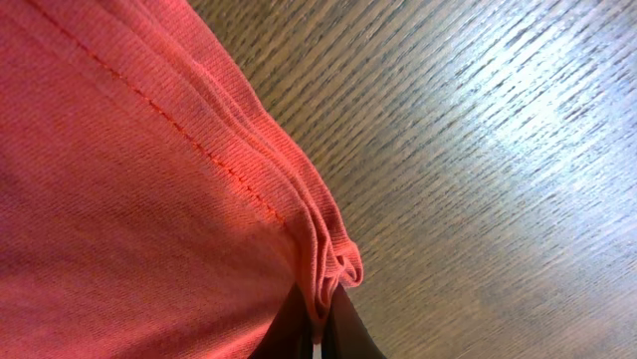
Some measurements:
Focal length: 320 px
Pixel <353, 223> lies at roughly 9.2 centimeters from the camera.
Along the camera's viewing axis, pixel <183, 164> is 8.0 centimeters out.
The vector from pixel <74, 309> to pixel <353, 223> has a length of 8.8 centimeters.
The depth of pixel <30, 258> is 8.6 centimeters.
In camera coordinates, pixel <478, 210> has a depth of 9.5 centimeters.
